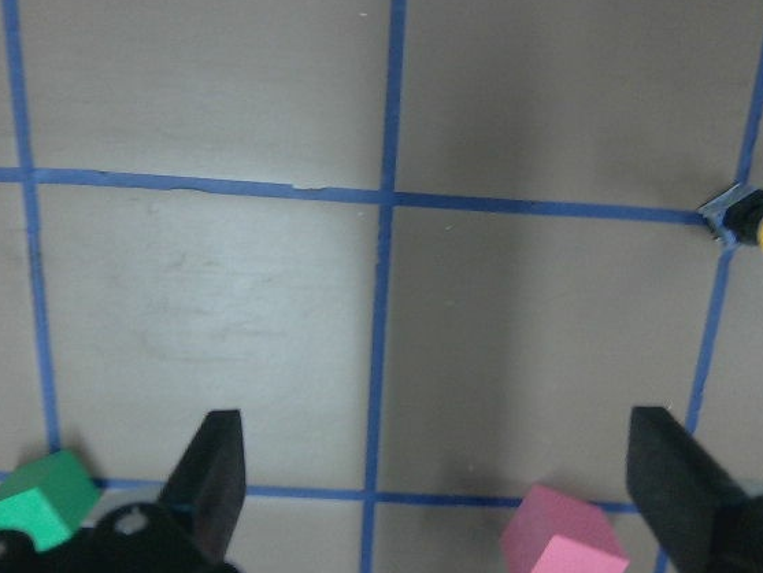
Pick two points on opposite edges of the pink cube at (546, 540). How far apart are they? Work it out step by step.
Real size ≈ 8.6 cm
Edges: (502, 540), (617, 540)
Size in pixels = 617 − 502 = 115 px
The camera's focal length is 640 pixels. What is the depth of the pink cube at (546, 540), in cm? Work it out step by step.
Distance from the camera = focal length × real size / size in pixels = 640 × 8.6 / 115 = 47.9 cm
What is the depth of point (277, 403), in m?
0.48
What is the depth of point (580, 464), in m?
0.49
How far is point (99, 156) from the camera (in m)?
0.42
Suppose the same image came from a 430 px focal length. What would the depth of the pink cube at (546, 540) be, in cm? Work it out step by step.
Distance from the camera = focal length × real size / size in pixels = 430 × 8.6 / 115 = 32.2 cm
